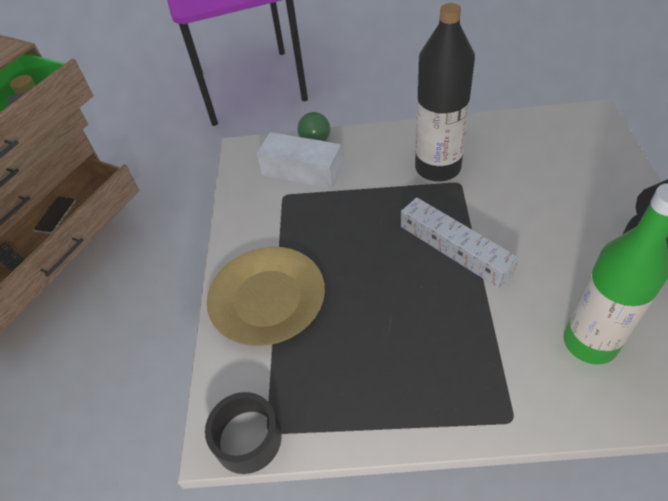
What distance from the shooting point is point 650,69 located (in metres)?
2.17

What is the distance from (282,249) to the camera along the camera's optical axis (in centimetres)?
92.6

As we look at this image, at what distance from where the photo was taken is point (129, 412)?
1.45 meters

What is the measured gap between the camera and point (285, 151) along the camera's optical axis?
1023 millimetres

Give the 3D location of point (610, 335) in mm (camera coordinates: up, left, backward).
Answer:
(-109, -357, -703)

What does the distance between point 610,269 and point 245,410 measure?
505 millimetres

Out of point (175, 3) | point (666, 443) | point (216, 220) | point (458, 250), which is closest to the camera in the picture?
point (666, 443)

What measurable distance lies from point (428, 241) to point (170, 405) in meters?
0.91

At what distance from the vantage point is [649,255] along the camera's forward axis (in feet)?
1.97

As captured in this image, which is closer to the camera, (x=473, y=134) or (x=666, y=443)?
(x=666, y=443)

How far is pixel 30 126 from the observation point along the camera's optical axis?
1362 millimetres

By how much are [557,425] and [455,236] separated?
0.31 meters

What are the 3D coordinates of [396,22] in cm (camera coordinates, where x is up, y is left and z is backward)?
(107.4, -29.3, -256.6)

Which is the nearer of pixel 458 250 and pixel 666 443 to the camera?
pixel 666 443

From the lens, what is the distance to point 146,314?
164.5cm

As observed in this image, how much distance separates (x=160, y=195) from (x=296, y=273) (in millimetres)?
1224

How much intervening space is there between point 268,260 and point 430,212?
0.932 ft

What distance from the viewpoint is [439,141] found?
0.94 meters

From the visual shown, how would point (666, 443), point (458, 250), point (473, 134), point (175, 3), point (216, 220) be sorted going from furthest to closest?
point (175, 3) > point (473, 134) > point (216, 220) > point (458, 250) > point (666, 443)

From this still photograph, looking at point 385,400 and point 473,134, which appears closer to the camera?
point 385,400

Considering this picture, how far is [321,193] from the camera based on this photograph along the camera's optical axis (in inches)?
40.37

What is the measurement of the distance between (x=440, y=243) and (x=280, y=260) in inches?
10.56

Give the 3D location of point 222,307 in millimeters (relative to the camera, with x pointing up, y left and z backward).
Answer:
(-91, 177, -869)
